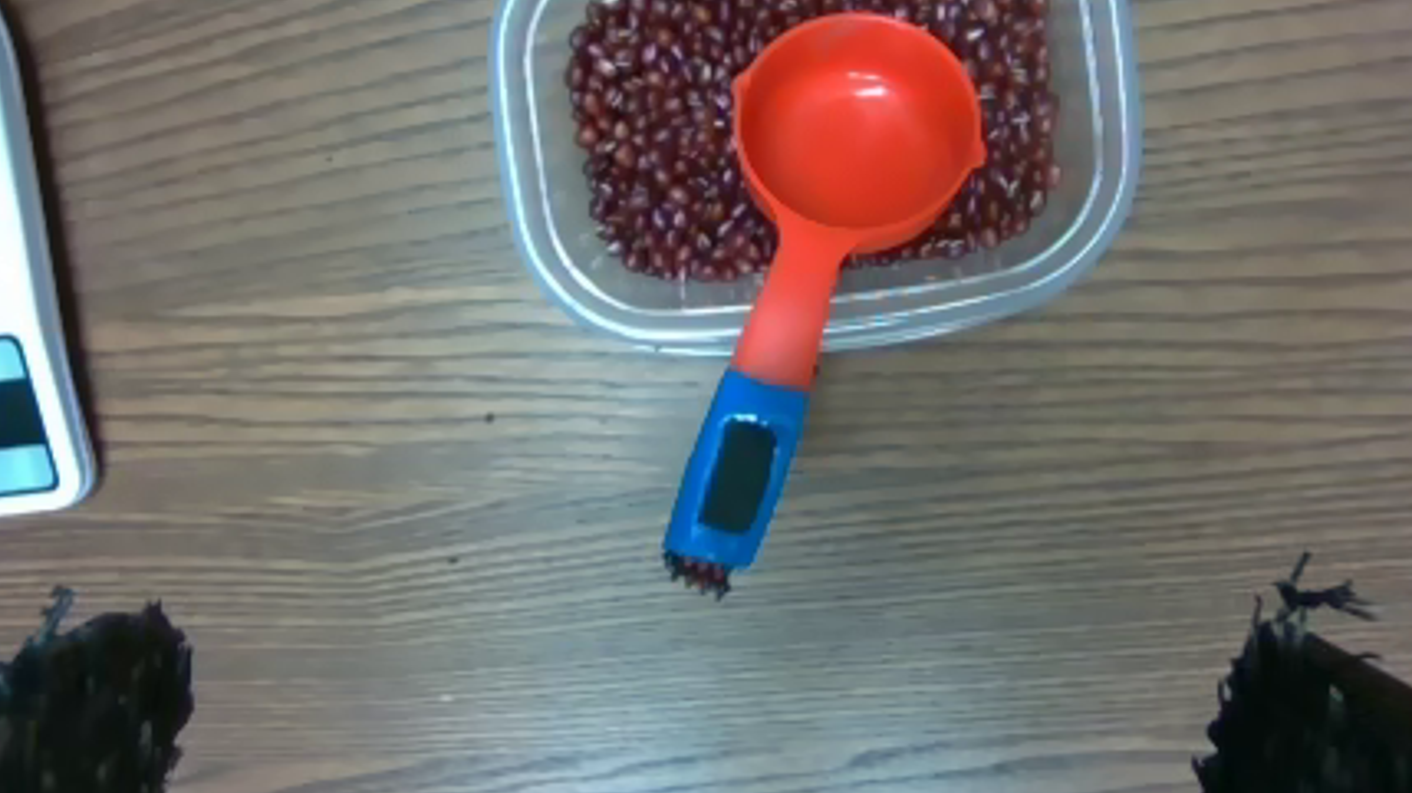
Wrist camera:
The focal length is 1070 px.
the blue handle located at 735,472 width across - 0.022 metres
